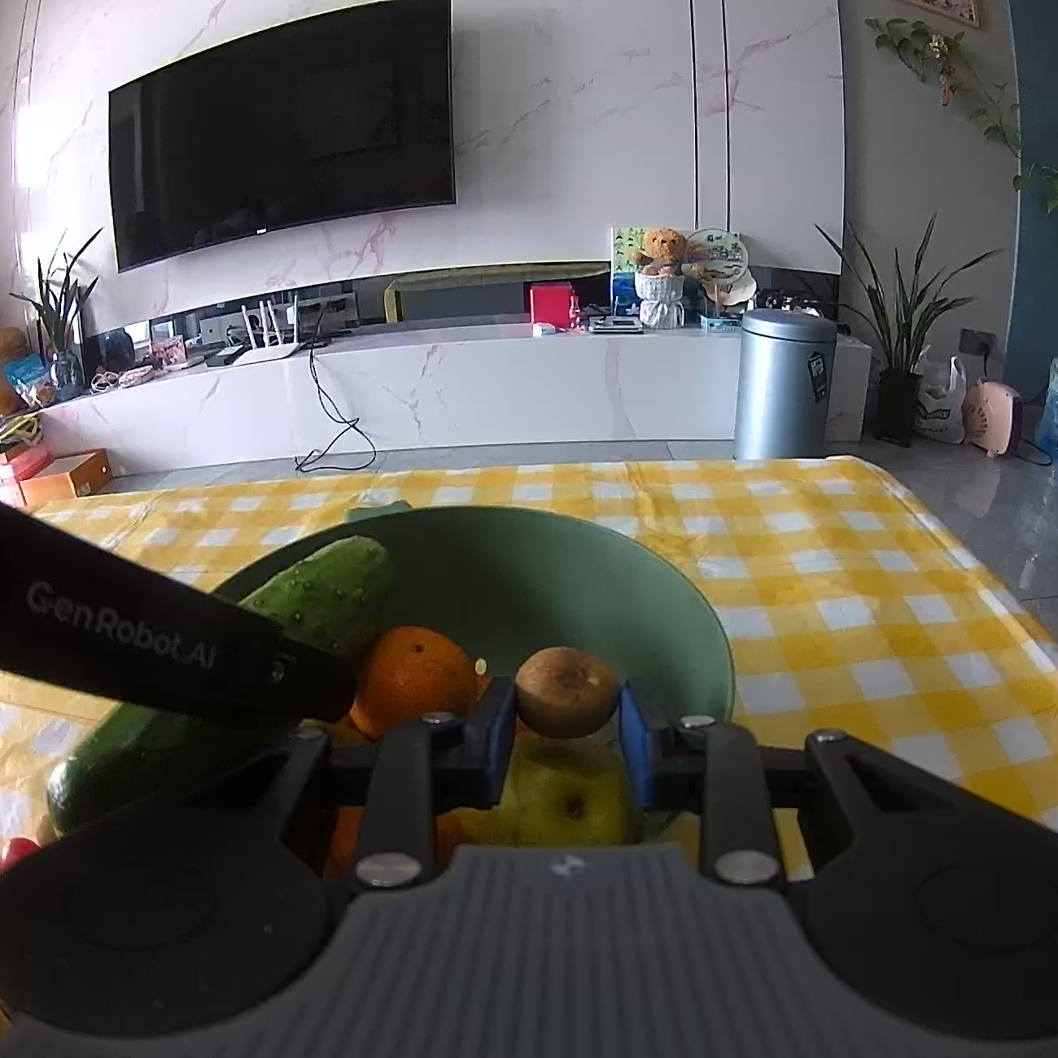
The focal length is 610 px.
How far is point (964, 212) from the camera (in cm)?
157.2
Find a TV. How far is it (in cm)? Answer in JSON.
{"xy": [282, 139], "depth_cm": 136.9}
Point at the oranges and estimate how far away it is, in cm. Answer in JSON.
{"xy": [417, 672], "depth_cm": 19.6}
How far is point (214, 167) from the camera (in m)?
1.382
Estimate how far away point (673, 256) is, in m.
1.629
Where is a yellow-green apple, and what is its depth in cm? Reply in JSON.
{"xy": [571, 802], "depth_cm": 15.6}
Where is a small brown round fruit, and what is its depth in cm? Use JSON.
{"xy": [567, 692], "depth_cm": 13.6}
